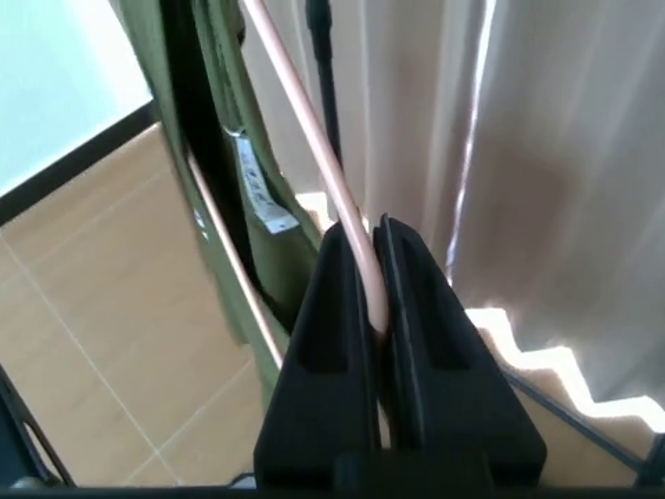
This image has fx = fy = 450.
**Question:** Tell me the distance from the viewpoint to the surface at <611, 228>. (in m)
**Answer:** Estimated at 0.677m.

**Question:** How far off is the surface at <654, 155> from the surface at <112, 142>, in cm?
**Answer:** Best guess: 170.8cm.

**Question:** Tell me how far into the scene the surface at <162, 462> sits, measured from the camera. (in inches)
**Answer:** Its depth is about 42.4in.

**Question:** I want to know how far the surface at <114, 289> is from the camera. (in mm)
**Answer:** 1373mm or so.

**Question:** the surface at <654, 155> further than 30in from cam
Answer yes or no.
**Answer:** no

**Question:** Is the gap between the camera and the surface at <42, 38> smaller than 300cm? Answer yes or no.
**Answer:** yes

